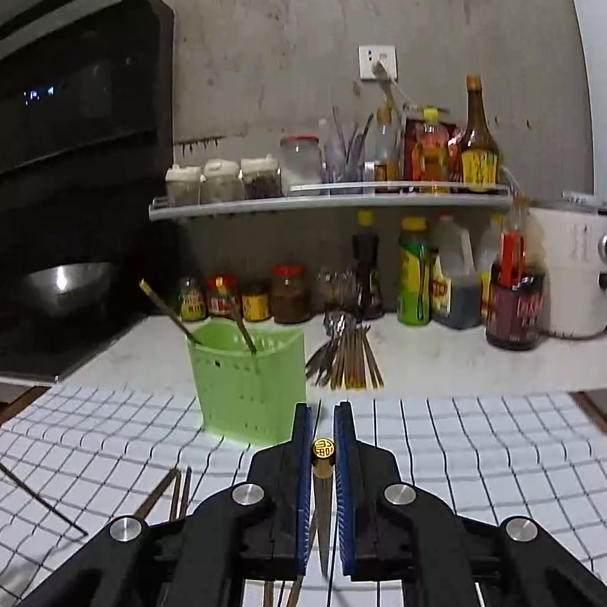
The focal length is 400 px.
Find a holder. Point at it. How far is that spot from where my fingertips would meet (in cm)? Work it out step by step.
Where the fingertips would meet: pixel (324, 428), depth ≈ 12.9 cm
Holder: pixel (249, 385), depth ≈ 45.0 cm
Ahead = object depth − fingertip depth = 45.0 − 12.9 = 32.1 cm
Right of the fingertips ≈ -8.3 cm
Down from the fingertips ≈ 4.0 cm
Distance = √(ahead² + right² + down²) = √(32.1² + (-8.3)² + 4.0²) = 33.4 cm
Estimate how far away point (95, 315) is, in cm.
84.2
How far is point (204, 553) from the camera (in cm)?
6.0
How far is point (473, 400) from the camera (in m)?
0.55
